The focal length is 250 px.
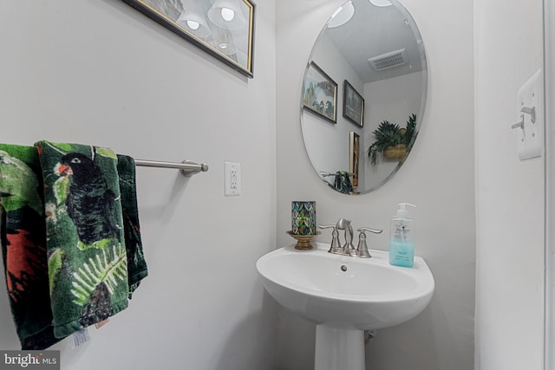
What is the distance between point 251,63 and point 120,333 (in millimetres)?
1044

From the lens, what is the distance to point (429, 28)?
0.94m

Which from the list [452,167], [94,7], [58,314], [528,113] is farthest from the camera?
[452,167]

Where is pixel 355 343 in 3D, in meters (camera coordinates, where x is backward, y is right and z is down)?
(-0.84, 0.27, 0.54)

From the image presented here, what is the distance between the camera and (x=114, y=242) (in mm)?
516

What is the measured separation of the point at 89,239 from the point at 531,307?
0.74m

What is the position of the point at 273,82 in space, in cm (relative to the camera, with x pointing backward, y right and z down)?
(-126, -2, -52)

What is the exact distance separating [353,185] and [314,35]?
73 centimetres

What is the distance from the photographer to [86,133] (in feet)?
1.90

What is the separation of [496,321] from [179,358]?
34.3 inches

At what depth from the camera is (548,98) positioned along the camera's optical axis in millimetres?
283

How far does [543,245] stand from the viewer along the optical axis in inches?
11.7

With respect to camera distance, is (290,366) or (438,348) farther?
(290,366)

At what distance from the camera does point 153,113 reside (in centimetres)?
72

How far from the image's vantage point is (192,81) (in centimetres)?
84

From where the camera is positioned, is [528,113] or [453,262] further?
[453,262]

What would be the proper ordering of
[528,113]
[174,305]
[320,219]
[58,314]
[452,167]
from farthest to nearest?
[320,219] > [452,167] > [174,305] > [58,314] > [528,113]

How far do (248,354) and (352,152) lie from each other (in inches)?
38.8

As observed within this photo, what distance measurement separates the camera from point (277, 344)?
4.14 ft

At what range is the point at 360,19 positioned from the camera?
3.52 feet

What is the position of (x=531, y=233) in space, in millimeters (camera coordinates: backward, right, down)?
(-358, 366, 70)

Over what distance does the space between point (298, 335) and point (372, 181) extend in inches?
32.4

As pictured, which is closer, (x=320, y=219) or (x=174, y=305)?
(x=174, y=305)
